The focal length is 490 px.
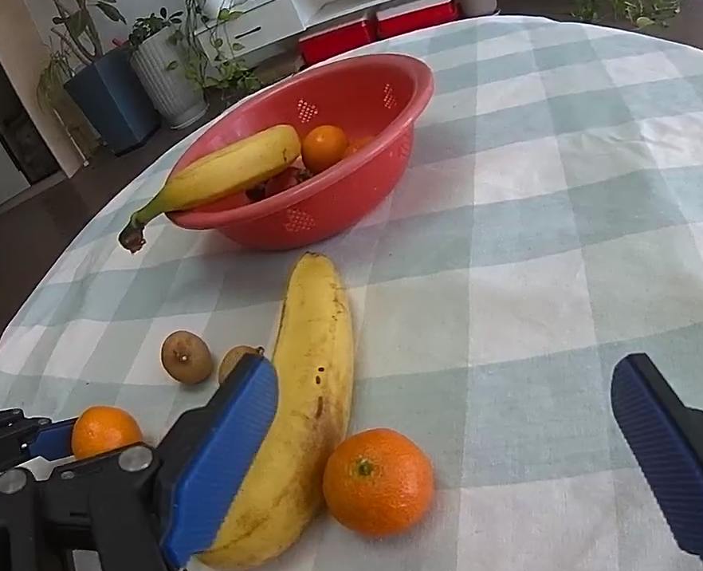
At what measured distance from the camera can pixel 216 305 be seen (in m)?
0.302

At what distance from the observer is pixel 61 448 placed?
0.221 metres

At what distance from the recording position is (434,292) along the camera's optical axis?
0.232 meters

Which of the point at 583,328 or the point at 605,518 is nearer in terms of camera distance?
the point at 605,518

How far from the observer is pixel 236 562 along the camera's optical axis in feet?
0.510

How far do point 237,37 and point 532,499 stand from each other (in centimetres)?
224.5

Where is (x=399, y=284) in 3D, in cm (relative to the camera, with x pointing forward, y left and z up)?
(24.5, -2.4, 0.1)

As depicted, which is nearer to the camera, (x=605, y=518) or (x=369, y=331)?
(x=605, y=518)

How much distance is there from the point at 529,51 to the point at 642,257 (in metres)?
0.282

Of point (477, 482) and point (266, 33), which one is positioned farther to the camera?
point (266, 33)

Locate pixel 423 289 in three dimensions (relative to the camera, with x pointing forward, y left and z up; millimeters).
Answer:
(236, -35, -2)

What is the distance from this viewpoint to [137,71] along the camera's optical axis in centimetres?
213.4

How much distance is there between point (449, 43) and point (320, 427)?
1.429 ft

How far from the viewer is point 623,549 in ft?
0.397

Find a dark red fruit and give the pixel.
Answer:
(281, 182)

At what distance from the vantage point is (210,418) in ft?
0.310

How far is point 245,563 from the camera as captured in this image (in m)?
0.157

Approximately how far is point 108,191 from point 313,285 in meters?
2.394
